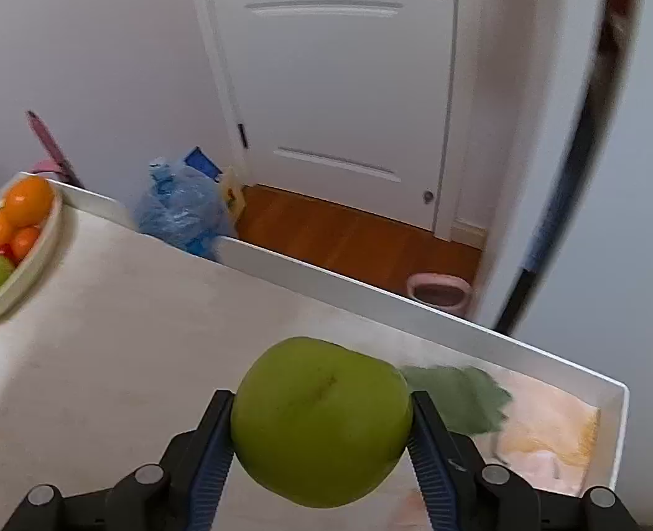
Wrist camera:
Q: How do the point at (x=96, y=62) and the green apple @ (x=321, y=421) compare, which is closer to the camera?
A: The green apple @ (x=321, y=421).
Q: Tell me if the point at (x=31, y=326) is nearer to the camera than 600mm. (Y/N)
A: Y.
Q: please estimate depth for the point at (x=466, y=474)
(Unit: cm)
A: About 7cm.
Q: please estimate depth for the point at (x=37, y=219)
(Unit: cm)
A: About 29cm.
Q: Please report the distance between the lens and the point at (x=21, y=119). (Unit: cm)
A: About 64cm.
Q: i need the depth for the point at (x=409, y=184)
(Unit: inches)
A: About 47in.
